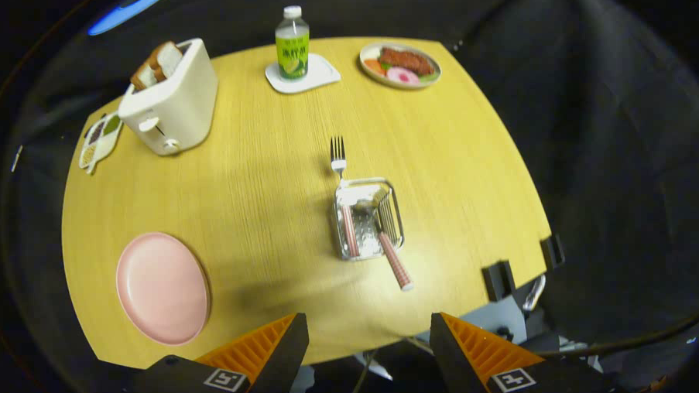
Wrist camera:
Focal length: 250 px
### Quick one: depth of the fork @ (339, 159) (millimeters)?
377 millimeters

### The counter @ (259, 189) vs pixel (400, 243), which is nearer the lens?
pixel (400, 243)

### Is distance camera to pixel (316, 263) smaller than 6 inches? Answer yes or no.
no

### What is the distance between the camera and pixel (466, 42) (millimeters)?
810 millimeters

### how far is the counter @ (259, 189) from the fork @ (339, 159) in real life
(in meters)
0.140 meters

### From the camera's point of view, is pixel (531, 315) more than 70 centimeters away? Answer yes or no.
yes

